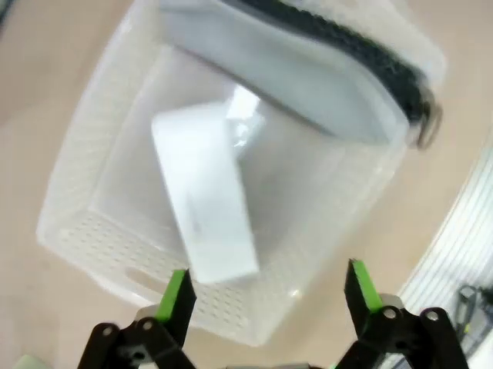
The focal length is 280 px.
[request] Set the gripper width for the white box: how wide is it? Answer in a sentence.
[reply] I'd estimate 5.1 cm.
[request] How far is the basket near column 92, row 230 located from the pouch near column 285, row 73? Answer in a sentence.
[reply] That's roughly 20.9 cm.
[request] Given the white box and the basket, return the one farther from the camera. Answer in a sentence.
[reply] That would be the basket.
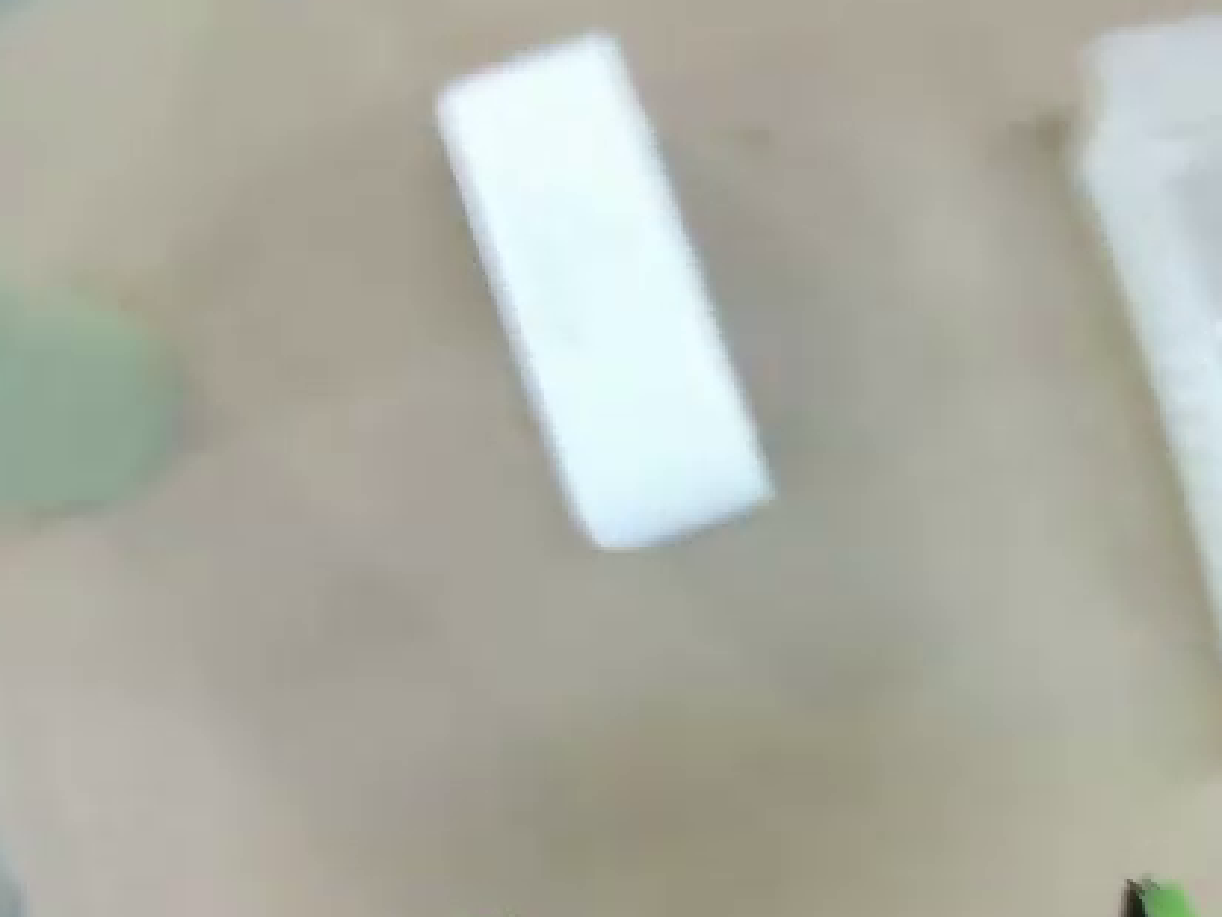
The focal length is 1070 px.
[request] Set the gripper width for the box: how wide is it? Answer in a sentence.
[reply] I'd estimate 5.1 cm.
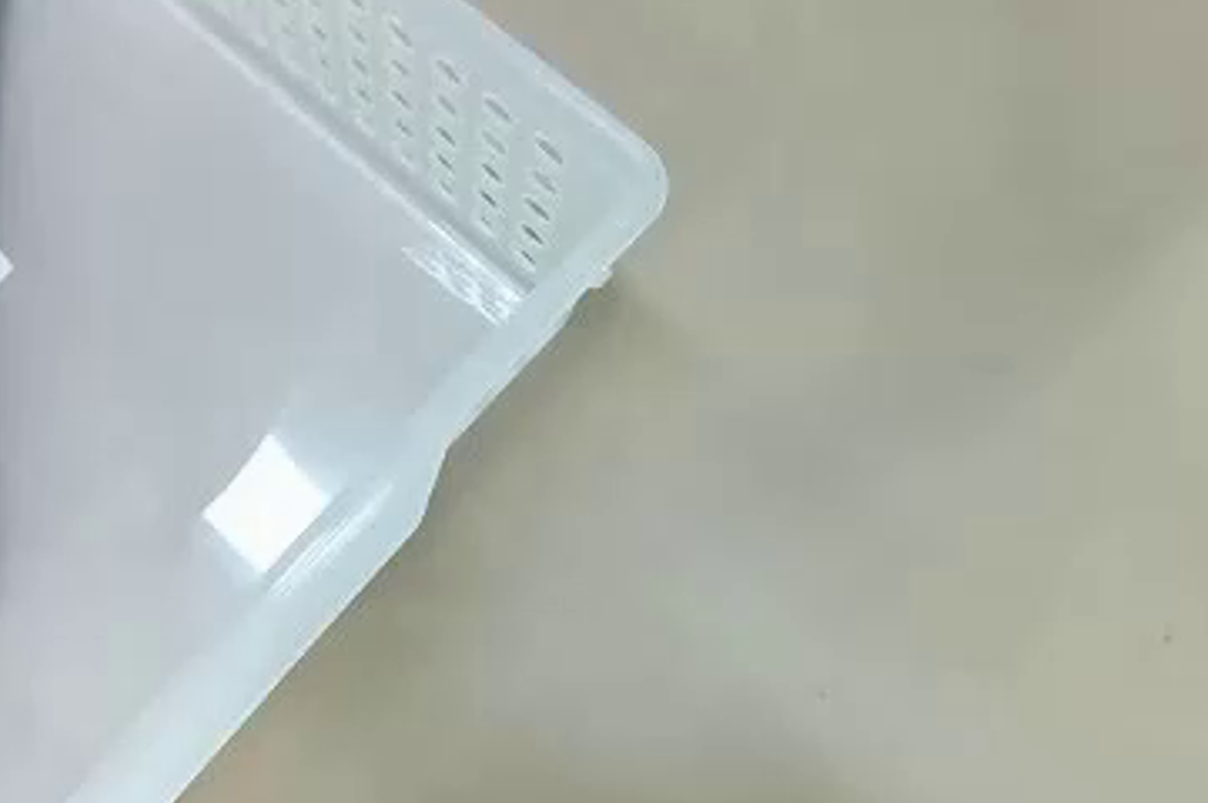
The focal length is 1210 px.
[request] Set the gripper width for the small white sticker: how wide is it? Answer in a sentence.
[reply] I'd estimate 2.4 cm.
